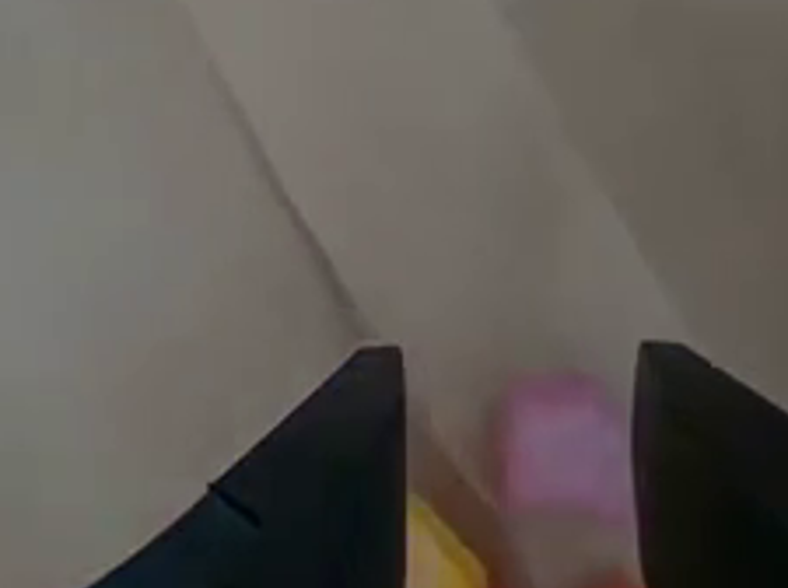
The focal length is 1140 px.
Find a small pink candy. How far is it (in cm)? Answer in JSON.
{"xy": [565, 442], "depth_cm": 18.3}
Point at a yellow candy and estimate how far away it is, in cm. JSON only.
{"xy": [439, 565], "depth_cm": 16.8}
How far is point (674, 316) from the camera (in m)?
0.19
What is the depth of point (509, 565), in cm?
18.0
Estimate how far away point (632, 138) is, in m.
0.19
